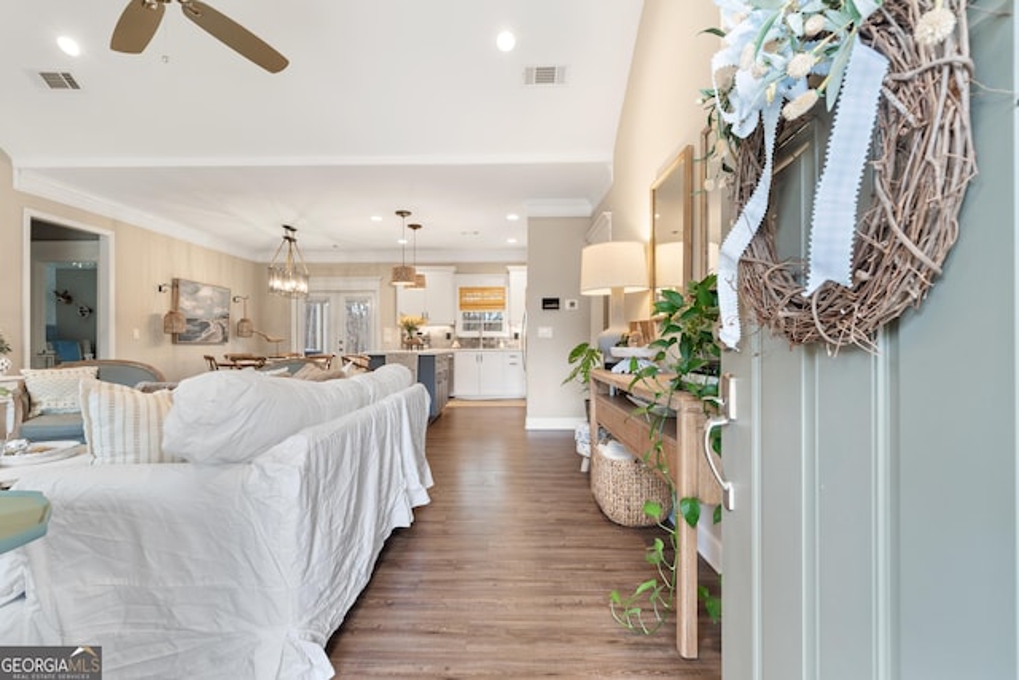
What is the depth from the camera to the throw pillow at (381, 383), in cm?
276.1
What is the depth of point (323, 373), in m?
2.524
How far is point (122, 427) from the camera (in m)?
1.427
